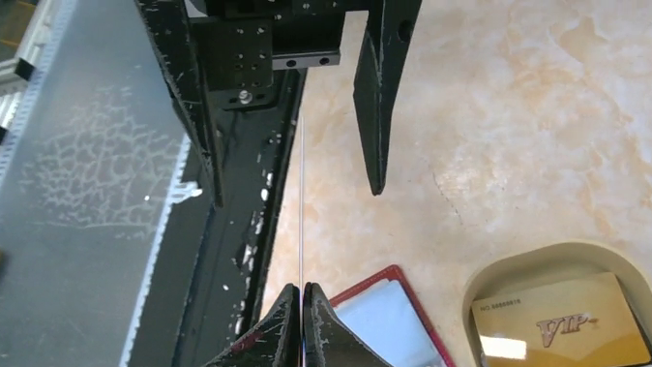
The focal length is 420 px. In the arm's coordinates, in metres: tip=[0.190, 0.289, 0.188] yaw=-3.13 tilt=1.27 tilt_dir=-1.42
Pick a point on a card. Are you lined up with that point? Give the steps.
Card: at (557, 329)
Spot straight below the gripper: (401, 345)
Error right in the image: about 0.098 m
Error up in the image: about 0.004 m
Image right, in the arm's axes = (cos(yaw), sin(yaw)) = (cos(-3.13), sin(-3.13)) = (-1.000, -0.012)
Image up, in the arm's axes = (-sin(yaw), cos(yaw)) = (0.012, -1.000)
Move = error right * image right + error up * image up = 0.098 * (-1.000, -0.012) + 0.004 * (0.012, -1.000) = (-0.098, -0.005) m
New position = tip + move = (0.190, 0.289) + (-0.098, -0.005) = (0.092, 0.284) m
Length of the move = sqrt((-0.098)^2 + (-0.005)^2) = 0.098 m
Lined up (within 0.02 m)? 0.098 >= 0.02, so no
